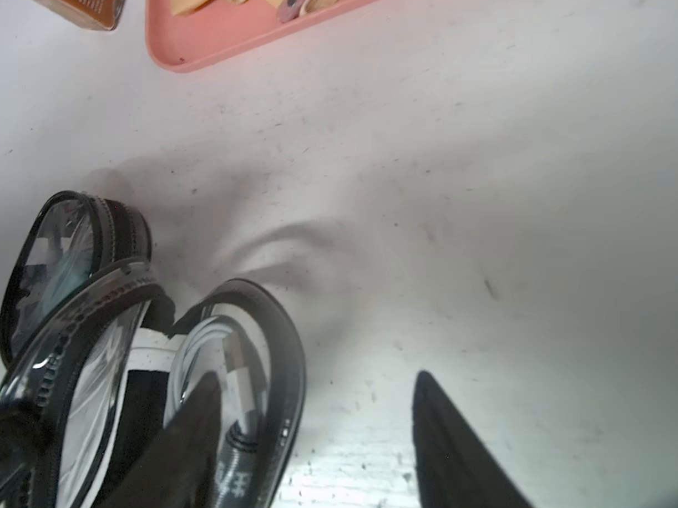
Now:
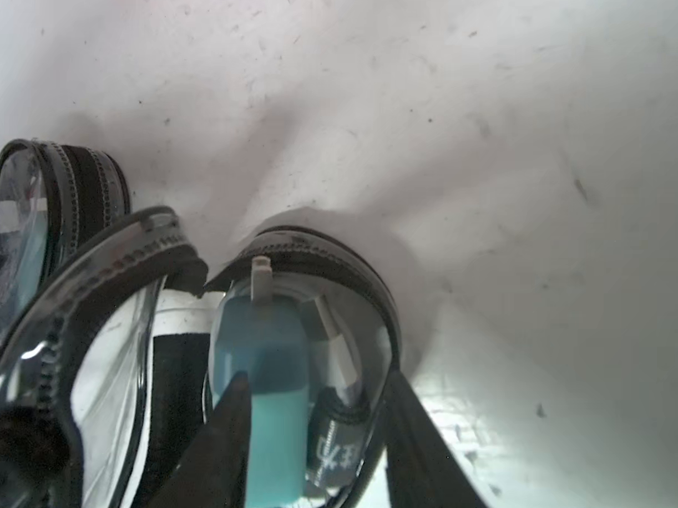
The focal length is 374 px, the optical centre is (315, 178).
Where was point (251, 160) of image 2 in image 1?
[261, 233]
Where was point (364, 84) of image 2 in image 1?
[352, 191]
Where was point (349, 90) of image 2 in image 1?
[341, 193]
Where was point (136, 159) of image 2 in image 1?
[162, 217]
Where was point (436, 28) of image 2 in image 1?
[404, 162]
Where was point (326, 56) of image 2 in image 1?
[327, 166]
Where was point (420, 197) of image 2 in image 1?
[385, 278]
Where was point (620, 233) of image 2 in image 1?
[511, 318]
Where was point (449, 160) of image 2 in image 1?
[406, 254]
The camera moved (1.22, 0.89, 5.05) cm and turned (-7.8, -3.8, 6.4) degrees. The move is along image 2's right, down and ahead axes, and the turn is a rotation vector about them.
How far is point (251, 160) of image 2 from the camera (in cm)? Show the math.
In image 1: (261, 233)
Lens distortion: small
Corrected for the turn = (261, 233) rotated by (7.8, 3.8, -6.4) degrees = (290, 186)
Parallax in x = 290 - 251 = 39 px
Pixels from centre = 290 - 315 = -25 px
Depth = (focal length · move right - pixels from centre · move ahead) / parallax = (374 · 1.22 - (-25) · 5.05) / 39 = (456.28 - (-126.25)) / 39 = 582.53 / 39 = 14.9 cm
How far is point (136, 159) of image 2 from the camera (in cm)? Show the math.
In image 1: (162, 217)
Lens distortion: small
Corrected for the turn = (162, 217) rotated by (7.8, 3.8, -6.4) degrees = (194, 181)
Parallax in x = 194 - 136 = 58 px
Pixels from centre = 194 - 315 = -121 px
Depth = (focal length · move right - pixels from centre · move ahead) / parallax = (374 · 1.22 - (-121) · 5.05) / 58 = (456.28 - (-611.05)) / 58 = 1067.33 / 58 = 18.4 cm
